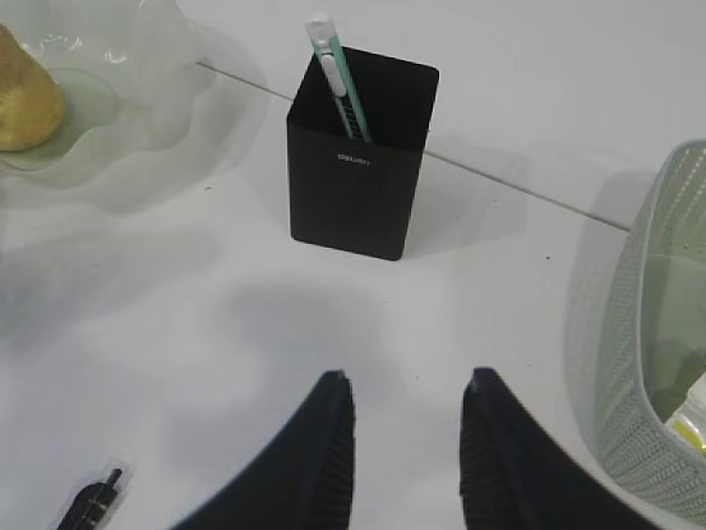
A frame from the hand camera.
Horizontal and vertical move so the jaws point at the pear at (23, 96)? Round it. Left: 23cm / up: 0cm.
Tool tip moves 40cm along its heading. Still short of the pear at (23, 96) afterwards? True or false? False.
